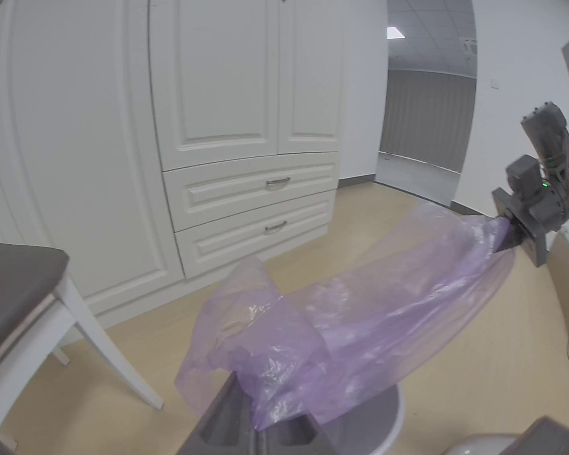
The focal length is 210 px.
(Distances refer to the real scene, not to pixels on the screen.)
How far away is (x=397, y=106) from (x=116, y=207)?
25.814 ft

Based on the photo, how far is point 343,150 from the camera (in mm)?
1966

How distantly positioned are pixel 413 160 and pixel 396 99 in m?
2.048

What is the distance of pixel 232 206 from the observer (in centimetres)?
68.6

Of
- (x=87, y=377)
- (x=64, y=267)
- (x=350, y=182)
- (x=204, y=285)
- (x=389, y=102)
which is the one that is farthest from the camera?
(x=389, y=102)

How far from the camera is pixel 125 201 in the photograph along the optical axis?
0.445 metres

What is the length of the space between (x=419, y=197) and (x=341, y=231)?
5.346ft

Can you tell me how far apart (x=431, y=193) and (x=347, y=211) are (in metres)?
1.755

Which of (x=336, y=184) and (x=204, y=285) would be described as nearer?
(x=204, y=285)

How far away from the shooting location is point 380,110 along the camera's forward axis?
218.4 cm

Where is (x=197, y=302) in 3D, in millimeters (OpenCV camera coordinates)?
(-305, 263, 663)

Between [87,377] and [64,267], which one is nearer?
[64,267]

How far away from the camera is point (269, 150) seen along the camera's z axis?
71.1 cm

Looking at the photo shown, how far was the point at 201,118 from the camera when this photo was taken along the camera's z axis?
51.4 cm

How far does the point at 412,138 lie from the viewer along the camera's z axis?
5.932 meters

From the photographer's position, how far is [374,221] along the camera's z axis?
1414mm

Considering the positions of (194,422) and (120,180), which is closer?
(194,422)

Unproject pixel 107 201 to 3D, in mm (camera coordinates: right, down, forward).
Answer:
(-434, -80, 413)

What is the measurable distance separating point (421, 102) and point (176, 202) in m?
7.515

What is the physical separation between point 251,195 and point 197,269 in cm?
32.1

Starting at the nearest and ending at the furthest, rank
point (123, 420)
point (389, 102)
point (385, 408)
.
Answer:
1. point (385, 408)
2. point (123, 420)
3. point (389, 102)

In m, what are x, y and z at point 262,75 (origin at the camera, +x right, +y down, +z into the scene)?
(-0.055, -0.478, 0.586)

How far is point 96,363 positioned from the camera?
0.377 meters
